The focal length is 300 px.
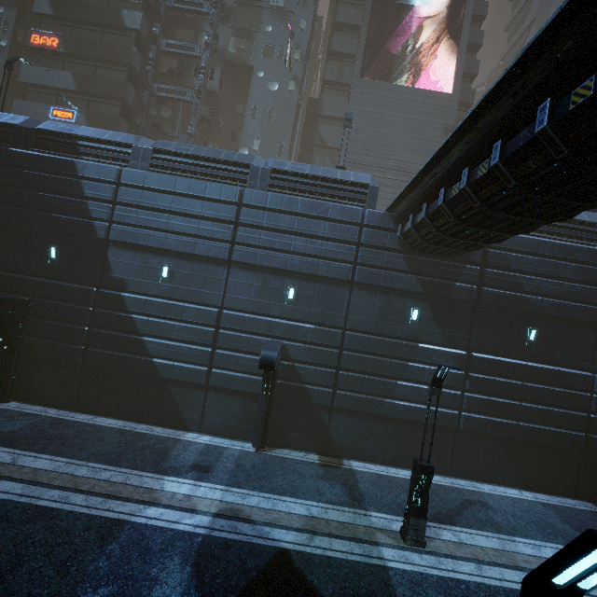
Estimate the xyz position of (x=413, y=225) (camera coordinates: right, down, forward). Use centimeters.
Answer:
(469, -298, 1216)

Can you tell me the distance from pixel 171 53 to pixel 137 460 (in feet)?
104

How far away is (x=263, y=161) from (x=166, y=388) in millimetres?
12388

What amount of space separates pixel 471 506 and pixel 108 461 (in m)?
14.0

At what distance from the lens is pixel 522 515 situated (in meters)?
11.9

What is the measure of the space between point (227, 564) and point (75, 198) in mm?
16377

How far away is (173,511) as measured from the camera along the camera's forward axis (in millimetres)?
8922

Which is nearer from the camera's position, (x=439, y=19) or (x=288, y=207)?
(x=288, y=207)

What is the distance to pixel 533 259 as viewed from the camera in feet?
46.9

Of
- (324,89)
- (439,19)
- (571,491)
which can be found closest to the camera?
(571,491)

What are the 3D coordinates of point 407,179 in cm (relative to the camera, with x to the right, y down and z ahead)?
(937, -1026, 2575)

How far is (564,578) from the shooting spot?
1.76 m

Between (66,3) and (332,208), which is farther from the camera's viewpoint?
(66,3)

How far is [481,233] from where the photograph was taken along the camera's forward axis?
10070 mm

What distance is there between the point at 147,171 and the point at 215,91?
59.5 ft

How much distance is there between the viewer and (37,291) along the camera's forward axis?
14211 millimetres

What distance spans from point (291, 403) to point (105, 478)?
7.51 metres

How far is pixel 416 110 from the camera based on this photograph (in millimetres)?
25984

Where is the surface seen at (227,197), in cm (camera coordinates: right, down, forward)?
(-344, -488, 1440)

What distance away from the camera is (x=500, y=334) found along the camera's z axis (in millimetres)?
14367

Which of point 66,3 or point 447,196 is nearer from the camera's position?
point 447,196

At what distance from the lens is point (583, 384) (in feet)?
46.2

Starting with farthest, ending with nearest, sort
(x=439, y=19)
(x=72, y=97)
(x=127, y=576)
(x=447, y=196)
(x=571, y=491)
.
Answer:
(x=439, y=19) → (x=72, y=97) → (x=571, y=491) → (x=447, y=196) → (x=127, y=576)
